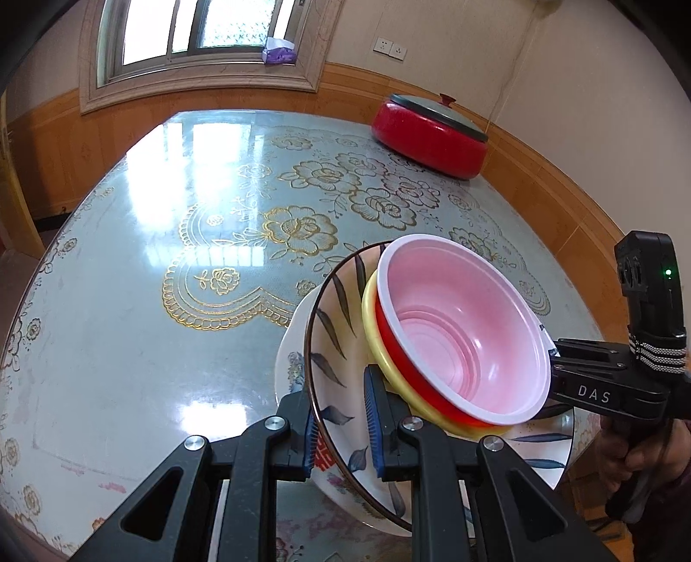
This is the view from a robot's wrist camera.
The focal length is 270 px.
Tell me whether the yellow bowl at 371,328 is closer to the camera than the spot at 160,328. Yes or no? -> Yes
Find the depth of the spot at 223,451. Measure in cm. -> ~6.8 cm
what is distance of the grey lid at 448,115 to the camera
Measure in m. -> ~0.476 m
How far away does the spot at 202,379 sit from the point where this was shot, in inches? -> ~6.7 in
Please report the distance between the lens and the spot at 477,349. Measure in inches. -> ~6.4 in
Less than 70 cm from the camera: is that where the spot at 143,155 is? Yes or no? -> Yes
